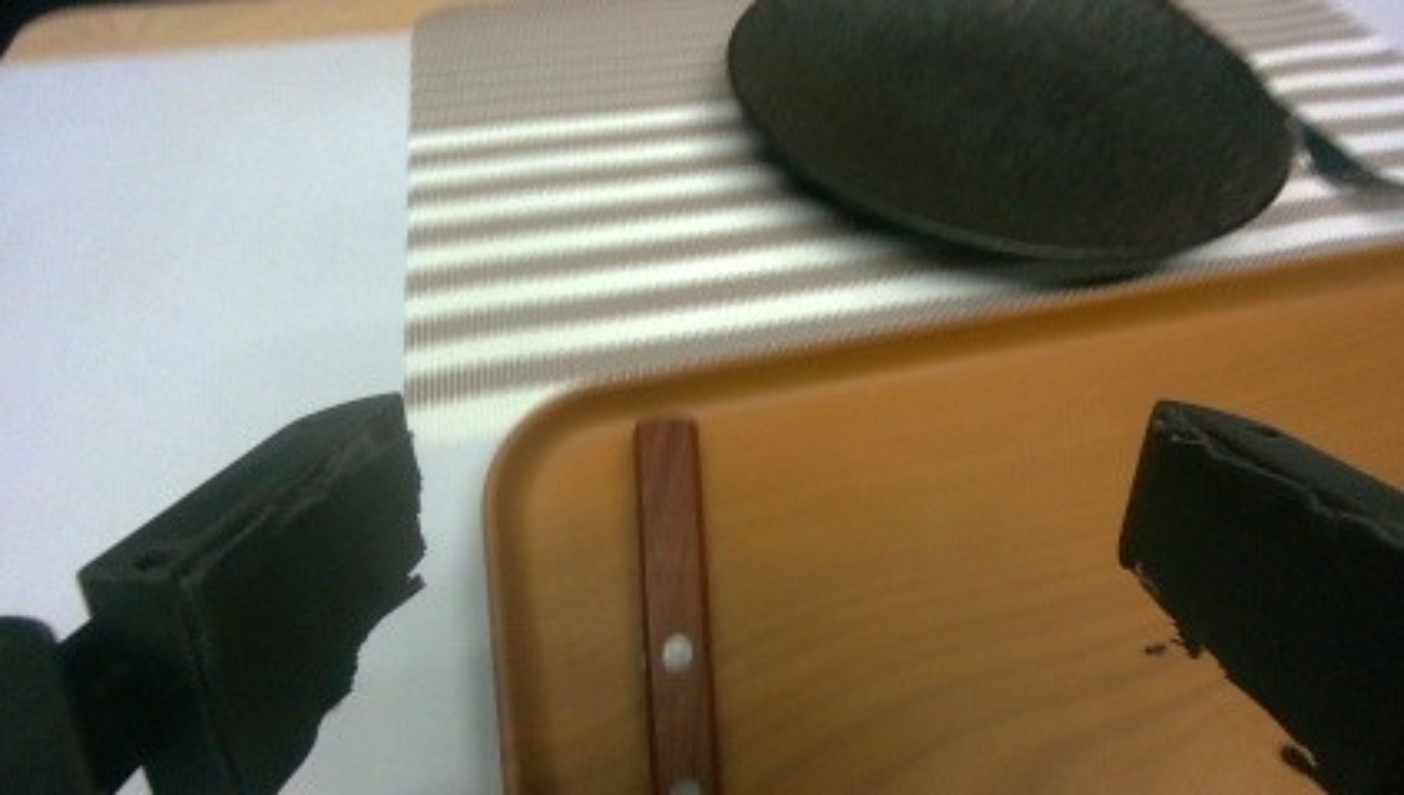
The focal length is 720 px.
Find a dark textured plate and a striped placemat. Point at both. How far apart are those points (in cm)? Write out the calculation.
Dark textured plate: pixel (1044, 127), depth ≈ 28.1 cm
Striped placemat: pixel (627, 256), depth ≈ 24.2 cm
Offset in the image plane ≈ 17.1 cm
Depth offset = 28.1 − 24.2 = 3.9 cm
Total distance = √(offset in the image plane² + depth offset²) = √(17.1² + 3.9²) = 17.5 cm
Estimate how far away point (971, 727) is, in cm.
15.2
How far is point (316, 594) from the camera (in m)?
0.069
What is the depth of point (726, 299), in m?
0.231
